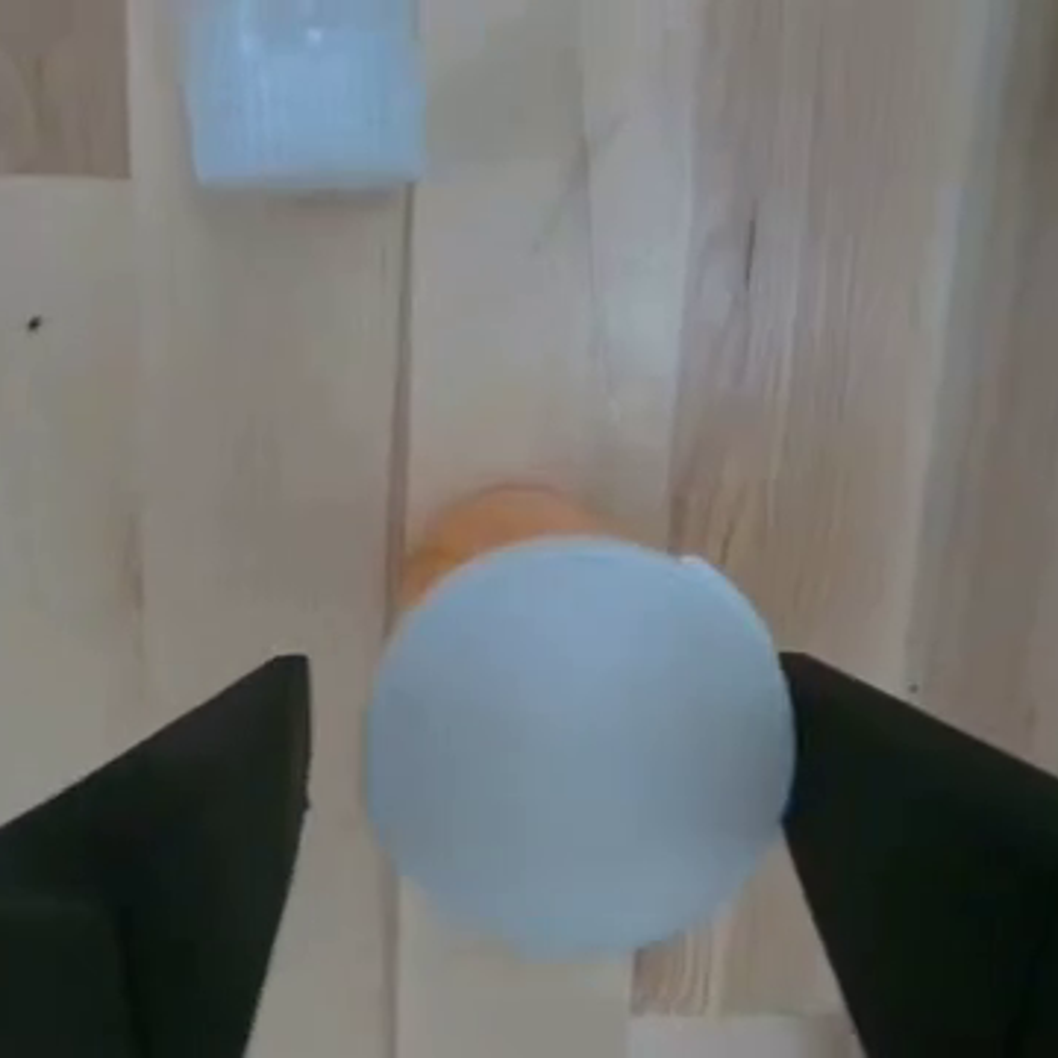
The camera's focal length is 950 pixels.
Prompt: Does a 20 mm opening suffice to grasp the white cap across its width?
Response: No

